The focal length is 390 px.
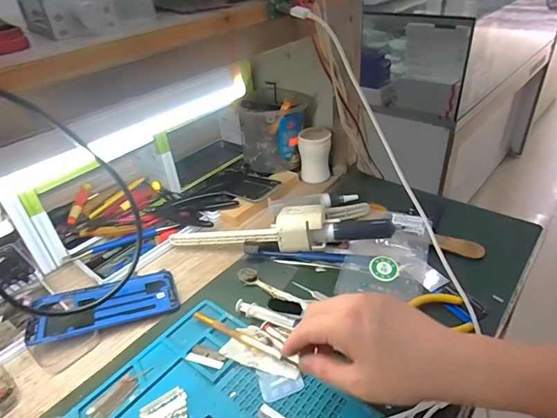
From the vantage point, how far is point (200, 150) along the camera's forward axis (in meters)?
0.814

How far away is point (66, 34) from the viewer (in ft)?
1.064

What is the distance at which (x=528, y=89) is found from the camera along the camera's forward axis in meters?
1.906

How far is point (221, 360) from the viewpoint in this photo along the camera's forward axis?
398mm

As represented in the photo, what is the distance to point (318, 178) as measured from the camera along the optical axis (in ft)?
2.232

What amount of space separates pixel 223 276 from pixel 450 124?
3.009 ft

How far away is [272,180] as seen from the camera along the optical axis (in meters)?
0.653

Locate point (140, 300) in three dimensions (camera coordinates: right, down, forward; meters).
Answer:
(-0.168, 0.112, 0.480)

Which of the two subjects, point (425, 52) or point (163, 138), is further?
point (425, 52)

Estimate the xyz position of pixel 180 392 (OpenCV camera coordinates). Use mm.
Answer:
(-94, 176, 377)

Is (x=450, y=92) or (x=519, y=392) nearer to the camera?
(x=519, y=392)

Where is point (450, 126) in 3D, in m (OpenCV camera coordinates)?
(0.504, -0.240, 1.149)

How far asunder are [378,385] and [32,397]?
342 mm

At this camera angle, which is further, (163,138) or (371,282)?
(163,138)

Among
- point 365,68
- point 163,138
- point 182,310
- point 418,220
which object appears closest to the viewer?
point 182,310

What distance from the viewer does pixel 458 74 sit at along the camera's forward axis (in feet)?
3.712

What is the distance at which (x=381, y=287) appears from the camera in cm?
46.1

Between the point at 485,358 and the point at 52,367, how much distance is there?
412mm

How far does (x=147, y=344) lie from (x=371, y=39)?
1.871 meters

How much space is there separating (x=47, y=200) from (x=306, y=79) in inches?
18.14

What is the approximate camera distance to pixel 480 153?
6.693ft

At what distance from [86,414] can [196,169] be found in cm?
53.5

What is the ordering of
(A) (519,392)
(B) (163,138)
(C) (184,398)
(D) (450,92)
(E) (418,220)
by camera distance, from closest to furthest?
1. (A) (519,392)
2. (C) (184,398)
3. (E) (418,220)
4. (B) (163,138)
5. (D) (450,92)
